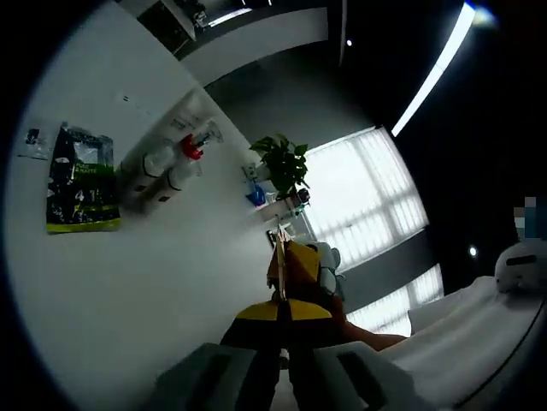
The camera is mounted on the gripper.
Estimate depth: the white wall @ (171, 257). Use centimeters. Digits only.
25.4

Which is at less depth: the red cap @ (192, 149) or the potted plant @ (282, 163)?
red cap

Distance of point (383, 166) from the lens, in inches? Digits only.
90.5

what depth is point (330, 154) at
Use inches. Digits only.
96.0

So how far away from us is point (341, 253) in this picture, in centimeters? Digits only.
236.5

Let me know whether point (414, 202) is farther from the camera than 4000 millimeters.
no

